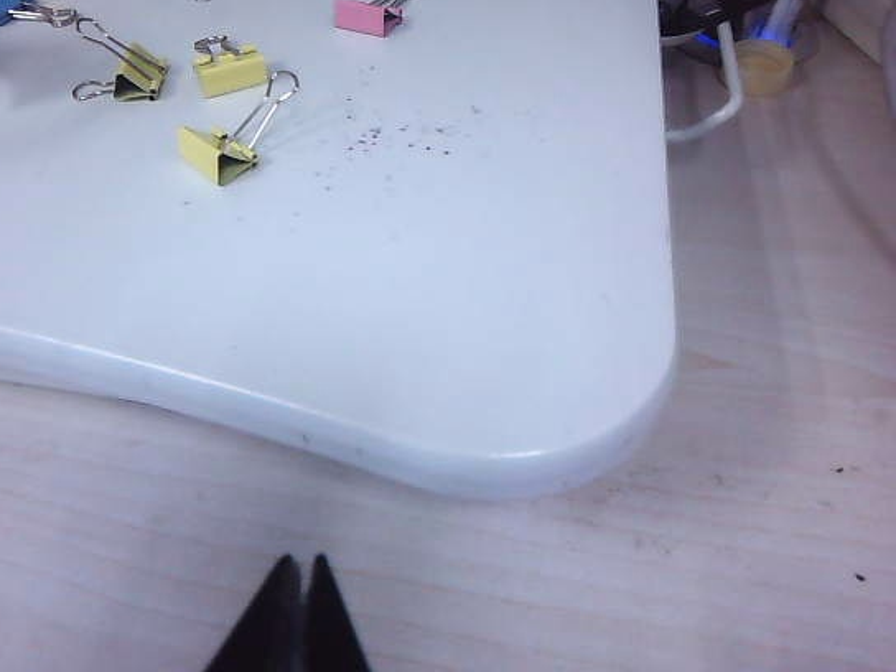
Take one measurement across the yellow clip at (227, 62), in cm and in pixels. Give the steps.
Physical size ≈ 2.6 cm
Edges: (197, 70), (260, 54)
Size in the image = √((260 - 197)² + (70 - 54)²) = 65 px
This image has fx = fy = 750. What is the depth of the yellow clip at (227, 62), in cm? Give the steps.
Distance = focal length · physical size / size in the image = 750 · 2.6 / 65 = 30.0 cm
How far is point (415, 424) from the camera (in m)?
0.17
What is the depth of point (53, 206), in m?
0.25
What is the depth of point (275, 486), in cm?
23.1
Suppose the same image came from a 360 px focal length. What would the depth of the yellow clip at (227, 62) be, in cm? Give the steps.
Distance = focal length · physical size / size in the image = 360 · 2.6 / 65 = 14.4 cm
